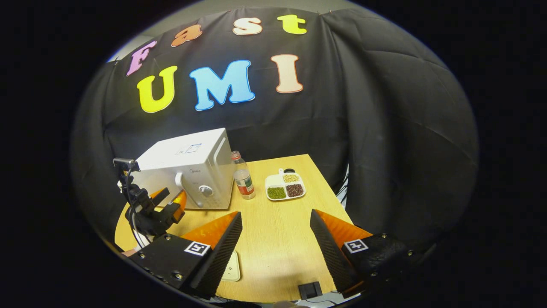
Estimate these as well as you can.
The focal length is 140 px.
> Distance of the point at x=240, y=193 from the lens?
The point at x=240, y=193 sits about 22.4 in away.
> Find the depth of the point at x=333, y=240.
Maybe 3.1 in.
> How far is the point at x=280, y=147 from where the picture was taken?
I'd say 34.4 in.
